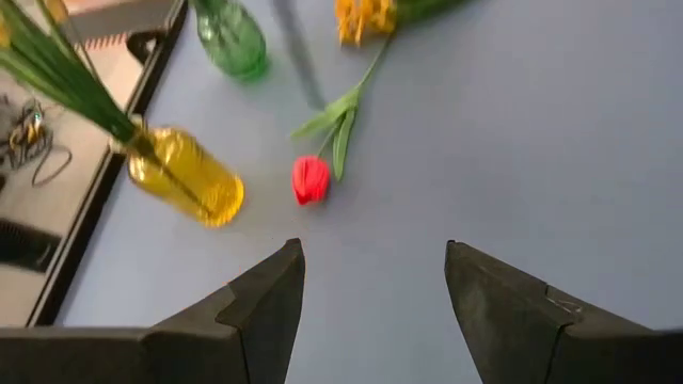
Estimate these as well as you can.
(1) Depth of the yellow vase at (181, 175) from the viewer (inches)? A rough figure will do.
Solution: 12 in
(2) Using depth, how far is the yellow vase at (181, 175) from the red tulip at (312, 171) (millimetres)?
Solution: 112 mm
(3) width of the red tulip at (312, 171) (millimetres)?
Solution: 34 mm
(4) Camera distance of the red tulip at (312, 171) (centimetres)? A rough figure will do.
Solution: 32 cm
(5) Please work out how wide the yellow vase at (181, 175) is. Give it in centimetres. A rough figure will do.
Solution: 6 cm
